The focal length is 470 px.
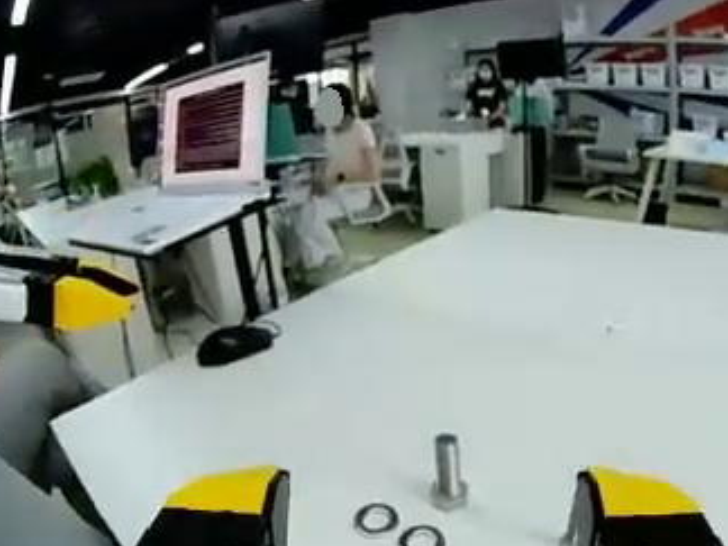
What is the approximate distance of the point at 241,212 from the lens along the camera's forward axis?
74.0 cm

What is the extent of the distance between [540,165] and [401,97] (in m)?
2.805

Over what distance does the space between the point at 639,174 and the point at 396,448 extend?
5082 mm

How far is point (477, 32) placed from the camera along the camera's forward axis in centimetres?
566.8

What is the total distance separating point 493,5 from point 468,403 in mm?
6360

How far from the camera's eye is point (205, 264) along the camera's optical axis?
2119mm

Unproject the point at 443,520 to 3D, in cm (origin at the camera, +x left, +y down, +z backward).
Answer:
(-5.9, 19.7, -33.7)

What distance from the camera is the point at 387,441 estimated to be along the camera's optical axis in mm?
442

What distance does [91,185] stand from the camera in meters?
2.898

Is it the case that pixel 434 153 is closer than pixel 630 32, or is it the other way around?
pixel 434 153

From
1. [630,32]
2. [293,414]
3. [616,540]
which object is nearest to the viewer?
[616,540]

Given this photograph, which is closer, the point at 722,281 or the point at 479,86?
the point at 722,281

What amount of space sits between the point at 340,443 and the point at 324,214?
2340 mm

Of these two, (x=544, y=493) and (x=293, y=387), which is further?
(x=293, y=387)

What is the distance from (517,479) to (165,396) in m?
0.430

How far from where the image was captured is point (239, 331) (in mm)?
677

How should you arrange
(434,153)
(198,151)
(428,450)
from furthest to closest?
(434,153), (198,151), (428,450)

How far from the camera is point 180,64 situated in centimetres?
455.5

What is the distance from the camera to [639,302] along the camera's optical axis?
0.648 metres

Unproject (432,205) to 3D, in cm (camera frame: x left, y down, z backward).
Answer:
(-57.0, -56.4, -390.6)

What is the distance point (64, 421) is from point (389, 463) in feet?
1.390

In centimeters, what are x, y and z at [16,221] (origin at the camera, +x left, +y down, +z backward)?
(258.5, -35.6, -279.4)

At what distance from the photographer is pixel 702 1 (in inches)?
146.71
